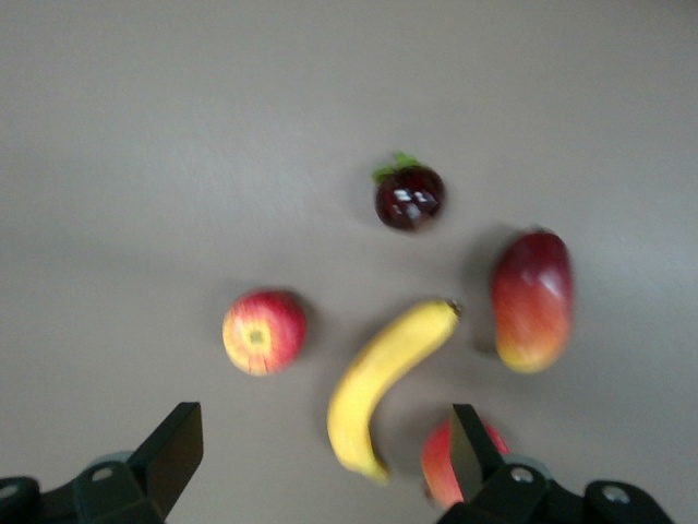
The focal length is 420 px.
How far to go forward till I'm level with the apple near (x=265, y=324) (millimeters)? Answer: approximately 191 millimetres
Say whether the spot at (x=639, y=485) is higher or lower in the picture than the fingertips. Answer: lower
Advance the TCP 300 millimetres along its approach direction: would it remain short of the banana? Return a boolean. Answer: false
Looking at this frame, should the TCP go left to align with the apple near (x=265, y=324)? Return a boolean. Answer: true
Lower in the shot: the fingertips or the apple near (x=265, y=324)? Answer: the fingertips
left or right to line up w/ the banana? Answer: right
